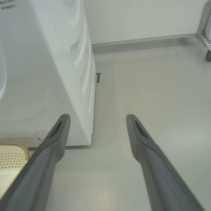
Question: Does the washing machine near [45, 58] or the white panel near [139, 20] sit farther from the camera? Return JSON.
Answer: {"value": "white panel"}

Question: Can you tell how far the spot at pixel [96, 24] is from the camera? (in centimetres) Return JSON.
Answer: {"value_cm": 75.3}

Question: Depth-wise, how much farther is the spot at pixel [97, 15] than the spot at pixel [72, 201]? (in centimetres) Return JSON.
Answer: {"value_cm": 33.9}

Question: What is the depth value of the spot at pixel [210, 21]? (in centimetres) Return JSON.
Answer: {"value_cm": 76.1}

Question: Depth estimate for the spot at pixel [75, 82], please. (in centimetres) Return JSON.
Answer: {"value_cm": 33.5}

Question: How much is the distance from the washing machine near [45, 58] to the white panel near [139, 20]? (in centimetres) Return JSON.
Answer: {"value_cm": 69.4}

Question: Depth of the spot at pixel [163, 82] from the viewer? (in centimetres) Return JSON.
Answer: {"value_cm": 67.4}

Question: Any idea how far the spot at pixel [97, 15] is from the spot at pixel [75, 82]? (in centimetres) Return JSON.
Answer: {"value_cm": 55.8}

